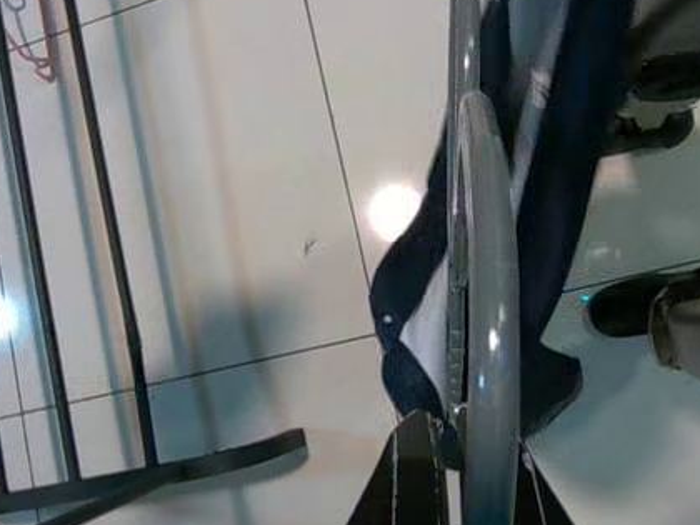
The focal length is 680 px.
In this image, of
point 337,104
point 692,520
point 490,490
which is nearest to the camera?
point 490,490

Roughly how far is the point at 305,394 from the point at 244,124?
0.377 meters

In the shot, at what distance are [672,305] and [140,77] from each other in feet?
2.522

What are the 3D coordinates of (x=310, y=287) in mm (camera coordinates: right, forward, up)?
(-50, 899, -33)

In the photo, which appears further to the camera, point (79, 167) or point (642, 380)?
point (79, 167)

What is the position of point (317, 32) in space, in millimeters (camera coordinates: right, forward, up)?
(-43, 932, 315)

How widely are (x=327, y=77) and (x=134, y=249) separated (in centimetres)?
35.8

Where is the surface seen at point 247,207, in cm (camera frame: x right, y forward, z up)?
(-13.8, 93.0, 7.4)

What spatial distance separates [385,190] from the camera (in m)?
0.887

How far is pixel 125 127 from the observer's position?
0.979 metres

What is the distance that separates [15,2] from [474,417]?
1158 mm

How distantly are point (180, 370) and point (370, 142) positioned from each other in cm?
40.1

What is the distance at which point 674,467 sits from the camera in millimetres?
722

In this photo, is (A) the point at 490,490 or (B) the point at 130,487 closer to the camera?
(A) the point at 490,490

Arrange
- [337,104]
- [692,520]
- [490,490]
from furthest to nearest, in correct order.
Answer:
[337,104] > [692,520] > [490,490]

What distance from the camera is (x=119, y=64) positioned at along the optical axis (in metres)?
0.991

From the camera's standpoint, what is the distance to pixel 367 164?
0.897 meters

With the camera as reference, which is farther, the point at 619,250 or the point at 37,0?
the point at 37,0

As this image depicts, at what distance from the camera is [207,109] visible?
37.62 inches

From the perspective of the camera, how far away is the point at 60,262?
978 mm

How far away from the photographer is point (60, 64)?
3.290 ft

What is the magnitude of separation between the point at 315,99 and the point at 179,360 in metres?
0.401

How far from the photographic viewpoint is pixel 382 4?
913 mm
